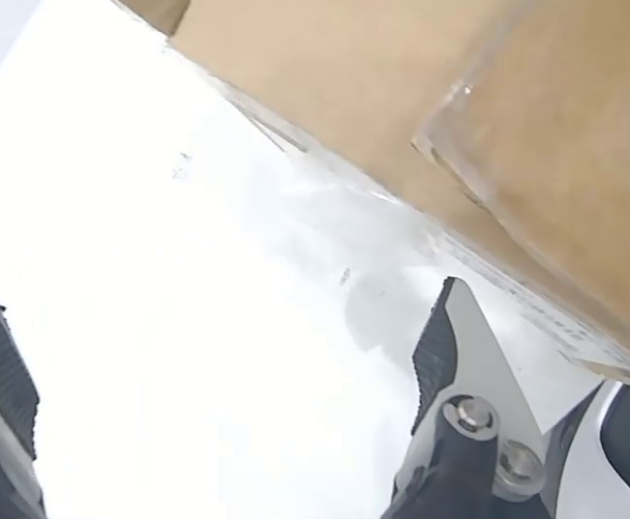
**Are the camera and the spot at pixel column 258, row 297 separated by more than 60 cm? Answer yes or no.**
No.

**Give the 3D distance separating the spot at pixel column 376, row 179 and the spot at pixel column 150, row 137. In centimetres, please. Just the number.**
29.2

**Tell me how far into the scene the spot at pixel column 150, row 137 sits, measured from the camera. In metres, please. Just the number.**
0.390

